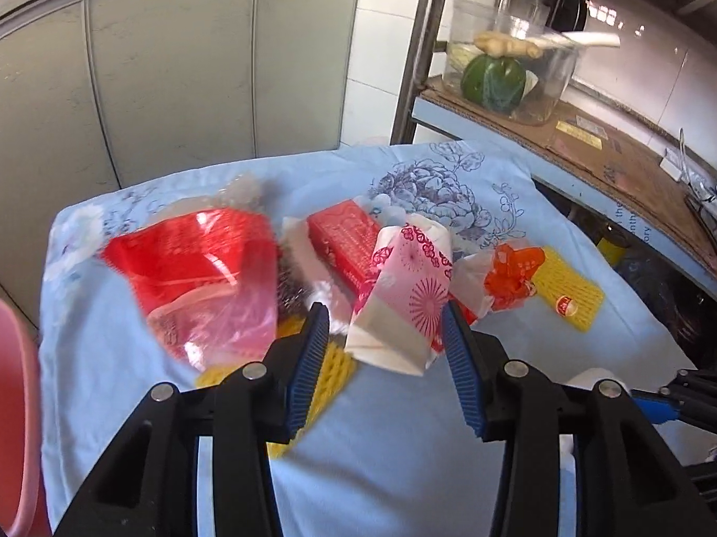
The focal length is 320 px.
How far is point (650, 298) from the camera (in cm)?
56.8
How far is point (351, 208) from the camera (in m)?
0.248
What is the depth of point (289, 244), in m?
0.213
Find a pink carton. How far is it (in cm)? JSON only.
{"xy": [408, 298], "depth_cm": 16.8}
